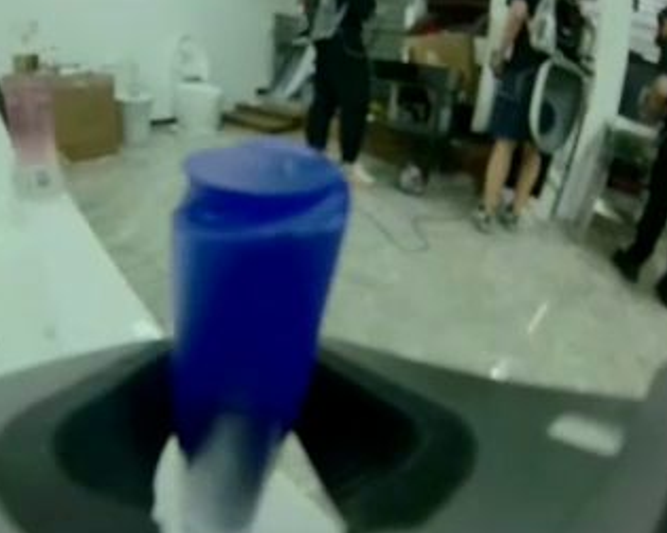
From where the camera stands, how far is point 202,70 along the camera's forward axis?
2.74 metres

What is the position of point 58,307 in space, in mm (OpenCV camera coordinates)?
(-227, 50, 212)

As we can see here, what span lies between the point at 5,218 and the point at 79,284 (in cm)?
104.8

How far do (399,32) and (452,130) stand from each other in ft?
3.65

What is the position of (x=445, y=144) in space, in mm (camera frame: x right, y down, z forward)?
(965, -949, 2583)

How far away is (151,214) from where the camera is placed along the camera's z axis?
1347 mm

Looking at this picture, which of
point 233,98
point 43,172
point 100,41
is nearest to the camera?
point 43,172

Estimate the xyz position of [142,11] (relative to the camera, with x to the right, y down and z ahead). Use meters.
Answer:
(-1.627, -2.330, 1.941)

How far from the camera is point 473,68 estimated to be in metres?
2.44

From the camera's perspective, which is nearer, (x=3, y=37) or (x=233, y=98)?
(x=3, y=37)

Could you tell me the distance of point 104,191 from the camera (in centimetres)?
142.8

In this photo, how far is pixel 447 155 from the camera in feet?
8.78

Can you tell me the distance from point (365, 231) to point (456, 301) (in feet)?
1.80

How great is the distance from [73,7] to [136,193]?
1.96 meters

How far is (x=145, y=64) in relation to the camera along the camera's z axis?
7.352 ft

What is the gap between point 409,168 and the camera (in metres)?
2.17

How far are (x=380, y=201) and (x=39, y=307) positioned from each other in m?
1.78

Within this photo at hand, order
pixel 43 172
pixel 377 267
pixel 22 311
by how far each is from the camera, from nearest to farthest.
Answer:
pixel 43 172
pixel 22 311
pixel 377 267

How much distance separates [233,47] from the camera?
297.0 centimetres

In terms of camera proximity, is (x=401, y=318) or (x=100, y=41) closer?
(x=401, y=318)

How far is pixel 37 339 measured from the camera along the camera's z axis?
581 millimetres

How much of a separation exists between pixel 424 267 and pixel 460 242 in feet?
1.31

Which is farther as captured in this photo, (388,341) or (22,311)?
(388,341)
